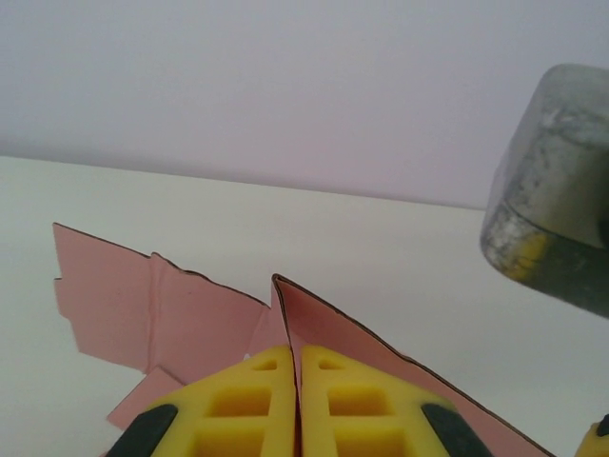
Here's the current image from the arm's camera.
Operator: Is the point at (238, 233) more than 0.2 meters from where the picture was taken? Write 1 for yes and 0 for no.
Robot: 1
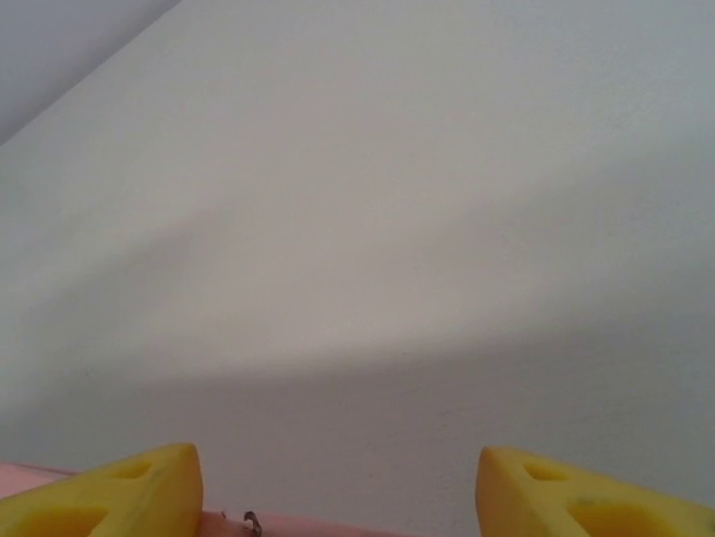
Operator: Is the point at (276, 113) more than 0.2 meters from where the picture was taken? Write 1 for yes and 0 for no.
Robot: 1
